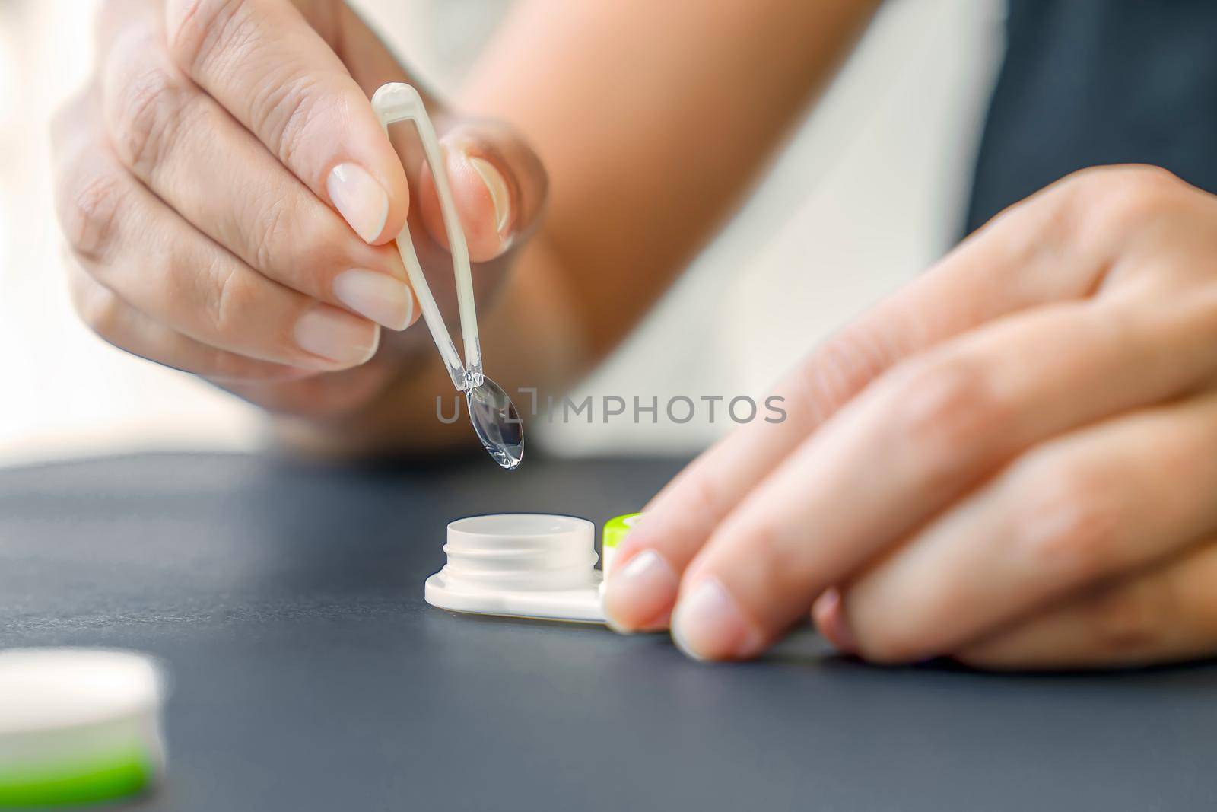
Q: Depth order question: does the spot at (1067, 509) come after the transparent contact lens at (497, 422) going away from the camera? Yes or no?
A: No
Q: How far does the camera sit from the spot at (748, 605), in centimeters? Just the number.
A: 21.1
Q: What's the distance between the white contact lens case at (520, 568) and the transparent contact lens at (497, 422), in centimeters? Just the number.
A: 3.0
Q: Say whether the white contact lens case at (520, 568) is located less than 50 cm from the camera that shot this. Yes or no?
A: Yes
